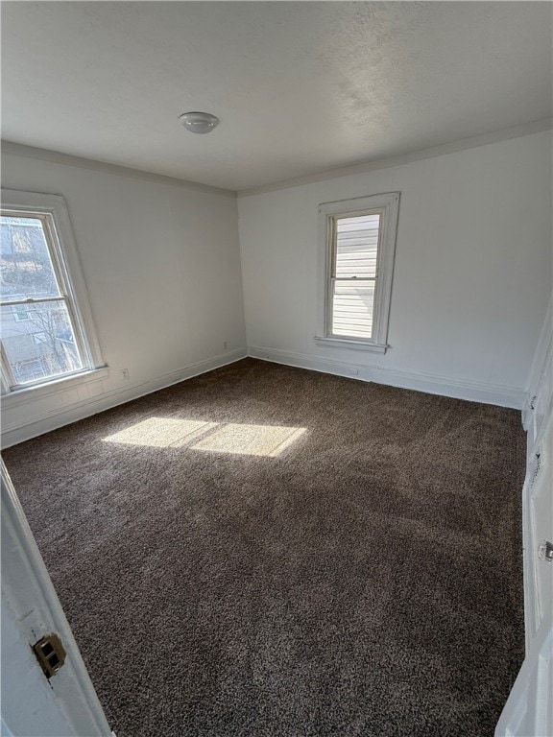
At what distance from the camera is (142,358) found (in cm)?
360

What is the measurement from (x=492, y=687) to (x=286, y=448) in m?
1.68

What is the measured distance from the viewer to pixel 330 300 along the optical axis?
390 centimetres

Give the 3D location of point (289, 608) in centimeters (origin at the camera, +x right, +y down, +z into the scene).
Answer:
(6, 110, 139)

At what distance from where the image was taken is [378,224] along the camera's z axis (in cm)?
333

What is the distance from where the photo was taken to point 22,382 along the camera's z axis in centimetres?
275

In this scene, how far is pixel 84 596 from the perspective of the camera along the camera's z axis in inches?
57.6

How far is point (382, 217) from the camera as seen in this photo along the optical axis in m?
3.26

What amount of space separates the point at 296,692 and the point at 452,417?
2497 mm

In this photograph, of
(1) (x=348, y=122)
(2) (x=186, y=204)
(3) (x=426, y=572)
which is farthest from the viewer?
(2) (x=186, y=204)

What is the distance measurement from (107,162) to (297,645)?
3.93 m

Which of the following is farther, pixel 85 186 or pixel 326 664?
pixel 85 186

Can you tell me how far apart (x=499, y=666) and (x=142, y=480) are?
2.16 metres

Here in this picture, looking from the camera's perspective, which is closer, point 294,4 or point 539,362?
point 294,4

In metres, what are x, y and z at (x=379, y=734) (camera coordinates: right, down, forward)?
(0.34, 1.22, 1.01)

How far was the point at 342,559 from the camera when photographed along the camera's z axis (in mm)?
1603

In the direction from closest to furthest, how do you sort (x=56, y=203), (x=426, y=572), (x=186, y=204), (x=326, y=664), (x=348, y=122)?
(x=326, y=664) < (x=426, y=572) < (x=348, y=122) < (x=56, y=203) < (x=186, y=204)

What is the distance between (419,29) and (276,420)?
2.70 metres

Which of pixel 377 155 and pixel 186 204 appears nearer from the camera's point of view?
pixel 377 155

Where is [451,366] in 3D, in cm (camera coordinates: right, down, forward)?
(188, -3, 326)

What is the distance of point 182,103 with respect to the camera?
1.91 m

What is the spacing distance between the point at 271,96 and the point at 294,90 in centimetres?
15

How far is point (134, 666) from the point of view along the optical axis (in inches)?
47.3
